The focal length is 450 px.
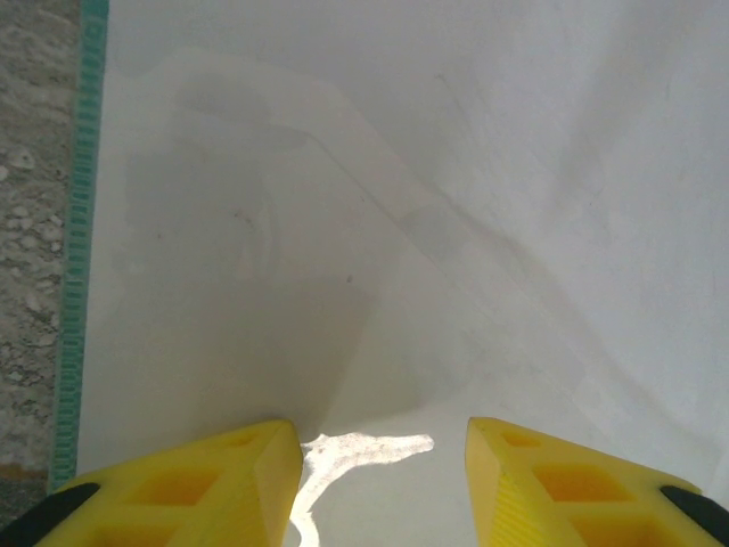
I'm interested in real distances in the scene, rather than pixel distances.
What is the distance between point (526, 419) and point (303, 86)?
0.10 metres

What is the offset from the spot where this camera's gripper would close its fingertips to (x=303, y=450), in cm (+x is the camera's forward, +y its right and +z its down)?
(0.0, -1.5, 0.2)

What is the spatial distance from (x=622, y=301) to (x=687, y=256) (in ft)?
0.09

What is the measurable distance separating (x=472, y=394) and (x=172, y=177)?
0.261 feet

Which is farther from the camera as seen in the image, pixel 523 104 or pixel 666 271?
pixel 666 271

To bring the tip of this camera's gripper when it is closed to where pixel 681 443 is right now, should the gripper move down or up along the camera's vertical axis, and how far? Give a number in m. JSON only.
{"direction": "down", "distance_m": 0.021}

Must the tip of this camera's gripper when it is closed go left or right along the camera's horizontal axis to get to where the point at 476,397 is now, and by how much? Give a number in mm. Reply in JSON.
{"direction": "right", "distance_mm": 24}

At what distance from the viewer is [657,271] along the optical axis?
4.93 inches

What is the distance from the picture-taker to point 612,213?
0.11 m

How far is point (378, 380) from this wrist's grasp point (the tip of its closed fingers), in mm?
13

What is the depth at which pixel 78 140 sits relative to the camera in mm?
68

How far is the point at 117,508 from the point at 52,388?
28 mm

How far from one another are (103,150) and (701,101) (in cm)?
14.3

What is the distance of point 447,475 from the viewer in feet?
0.35

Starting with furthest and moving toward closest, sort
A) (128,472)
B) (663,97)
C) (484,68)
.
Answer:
(663,97)
(484,68)
(128,472)

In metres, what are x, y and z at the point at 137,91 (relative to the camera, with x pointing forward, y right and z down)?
(0.070, -0.037, -0.029)

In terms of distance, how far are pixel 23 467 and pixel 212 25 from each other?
0.08 metres

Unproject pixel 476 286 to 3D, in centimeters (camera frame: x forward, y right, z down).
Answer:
(10.1, 2.4, 0.3)

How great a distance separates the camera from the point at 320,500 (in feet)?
0.32

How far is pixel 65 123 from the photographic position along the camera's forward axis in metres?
0.07

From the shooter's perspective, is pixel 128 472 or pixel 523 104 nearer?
pixel 128 472

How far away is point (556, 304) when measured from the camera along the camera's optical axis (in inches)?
4.42

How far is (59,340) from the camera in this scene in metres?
0.07

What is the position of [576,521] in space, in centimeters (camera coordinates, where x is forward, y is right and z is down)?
(5.6, 2.6, 3.1)

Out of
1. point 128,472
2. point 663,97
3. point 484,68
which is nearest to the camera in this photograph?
point 128,472

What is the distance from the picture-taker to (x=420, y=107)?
0.292 feet
